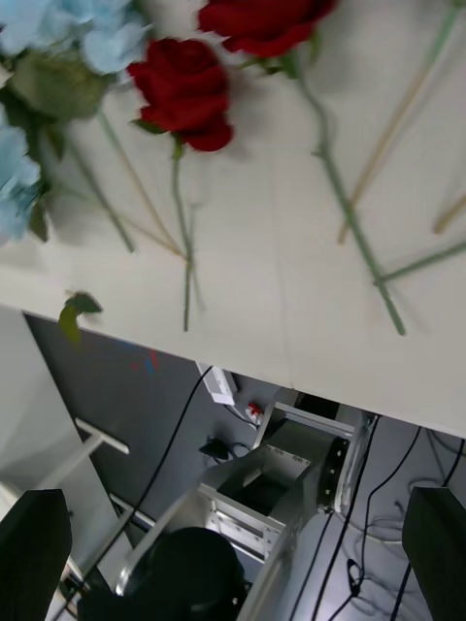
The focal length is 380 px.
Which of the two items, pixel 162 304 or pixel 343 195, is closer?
pixel 343 195

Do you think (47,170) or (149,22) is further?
(47,170)

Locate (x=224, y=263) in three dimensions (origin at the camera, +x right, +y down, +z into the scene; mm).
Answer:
(-4, -54, 425)

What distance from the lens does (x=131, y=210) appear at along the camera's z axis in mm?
462

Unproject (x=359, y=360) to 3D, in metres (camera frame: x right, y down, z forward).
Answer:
(0.136, 0.050, 0.395)

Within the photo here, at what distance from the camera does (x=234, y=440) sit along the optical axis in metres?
1.962

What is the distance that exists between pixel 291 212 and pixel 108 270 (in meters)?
0.310

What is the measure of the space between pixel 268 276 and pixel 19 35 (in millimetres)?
305

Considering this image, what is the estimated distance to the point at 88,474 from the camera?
3344 mm

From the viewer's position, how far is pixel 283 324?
1.395 feet

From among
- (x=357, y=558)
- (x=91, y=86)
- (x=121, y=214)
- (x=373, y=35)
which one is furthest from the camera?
(x=357, y=558)

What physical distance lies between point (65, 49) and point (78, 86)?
0.204 ft

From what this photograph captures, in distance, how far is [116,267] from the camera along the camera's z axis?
538 millimetres

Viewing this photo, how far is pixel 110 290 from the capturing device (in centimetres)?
57.9

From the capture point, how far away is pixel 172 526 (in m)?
0.504

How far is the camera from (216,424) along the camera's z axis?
1.986m

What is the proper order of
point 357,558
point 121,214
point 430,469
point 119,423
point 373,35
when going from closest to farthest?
1. point 373,35
2. point 121,214
3. point 430,469
4. point 357,558
5. point 119,423

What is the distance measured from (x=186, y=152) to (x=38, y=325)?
2558 mm

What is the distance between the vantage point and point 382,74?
0.852 feet

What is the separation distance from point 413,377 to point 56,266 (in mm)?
548

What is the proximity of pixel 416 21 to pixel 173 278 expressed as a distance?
13.46 inches

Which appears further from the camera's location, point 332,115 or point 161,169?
point 161,169

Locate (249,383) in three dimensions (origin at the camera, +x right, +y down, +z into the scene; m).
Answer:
(0.092, 0.315, 1.675)
